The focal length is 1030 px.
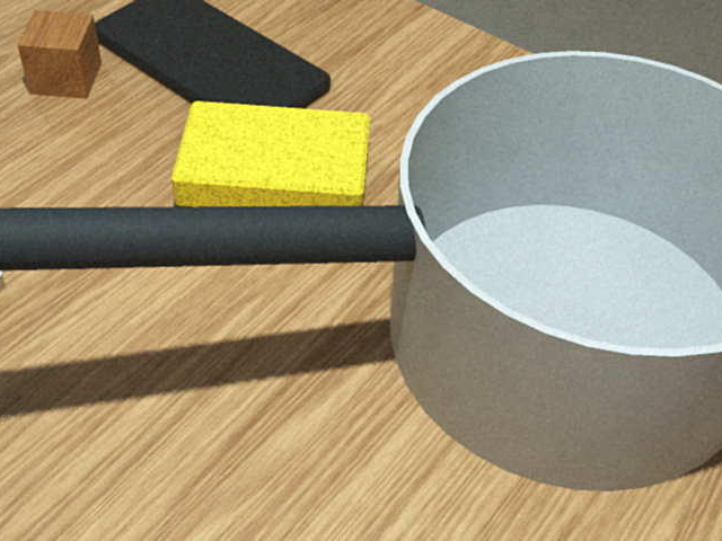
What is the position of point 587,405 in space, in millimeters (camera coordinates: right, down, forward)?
(82, 49, 377)

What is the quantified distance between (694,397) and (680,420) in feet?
0.052

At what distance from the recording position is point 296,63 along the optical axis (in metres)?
0.590

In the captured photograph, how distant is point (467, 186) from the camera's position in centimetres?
49.9

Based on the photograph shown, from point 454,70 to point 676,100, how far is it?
0.557ft

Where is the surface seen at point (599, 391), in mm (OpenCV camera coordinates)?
(85, 43, 369)

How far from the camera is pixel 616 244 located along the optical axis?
20.13 inches

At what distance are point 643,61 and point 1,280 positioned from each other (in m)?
0.309

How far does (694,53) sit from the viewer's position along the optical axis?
2068 millimetres

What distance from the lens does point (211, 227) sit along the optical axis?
363 mm

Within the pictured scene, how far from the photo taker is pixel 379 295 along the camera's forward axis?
0.487m

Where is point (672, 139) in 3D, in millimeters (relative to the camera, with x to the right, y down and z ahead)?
(143, -60, 479)

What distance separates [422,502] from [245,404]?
87 millimetres

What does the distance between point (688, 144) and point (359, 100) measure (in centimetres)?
18.9

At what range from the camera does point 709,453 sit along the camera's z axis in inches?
16.82

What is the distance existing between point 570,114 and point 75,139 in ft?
0.857

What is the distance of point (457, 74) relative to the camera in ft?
1.977

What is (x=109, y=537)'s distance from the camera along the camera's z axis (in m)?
0.398
